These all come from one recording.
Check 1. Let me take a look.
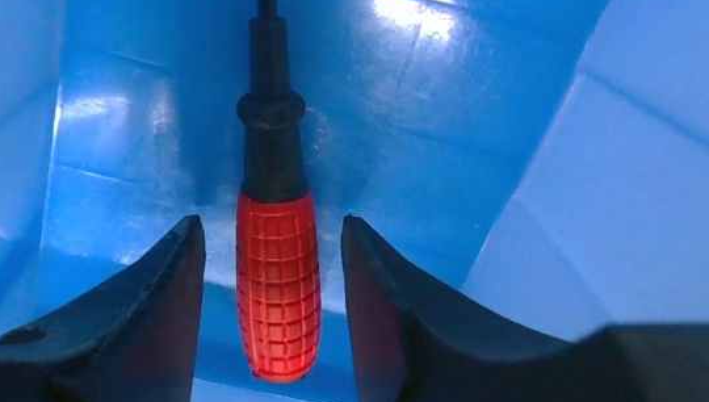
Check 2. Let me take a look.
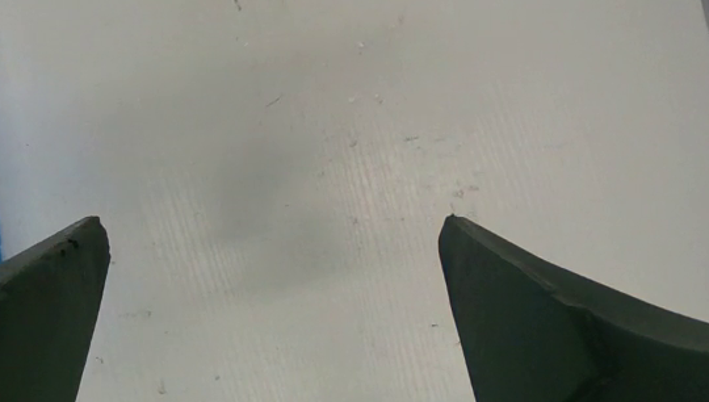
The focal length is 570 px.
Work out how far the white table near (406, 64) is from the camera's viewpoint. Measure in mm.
362 millimetres.
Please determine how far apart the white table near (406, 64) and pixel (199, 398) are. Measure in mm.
249 millimetres.
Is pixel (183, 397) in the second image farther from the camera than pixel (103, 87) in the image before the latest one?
Yes.
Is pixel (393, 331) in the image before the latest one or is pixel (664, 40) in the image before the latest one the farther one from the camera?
Pixel (664, 40) in the image before the latest one.
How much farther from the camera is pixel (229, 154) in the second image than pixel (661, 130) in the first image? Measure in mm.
228 millimetres.
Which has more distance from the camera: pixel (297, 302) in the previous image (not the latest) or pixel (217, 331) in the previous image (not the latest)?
Pixel (217, 331) in the previous image (not the latest).
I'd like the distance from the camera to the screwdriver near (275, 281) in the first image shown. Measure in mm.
141 millimetres.
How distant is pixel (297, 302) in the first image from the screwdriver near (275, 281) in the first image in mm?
9 millimetres.
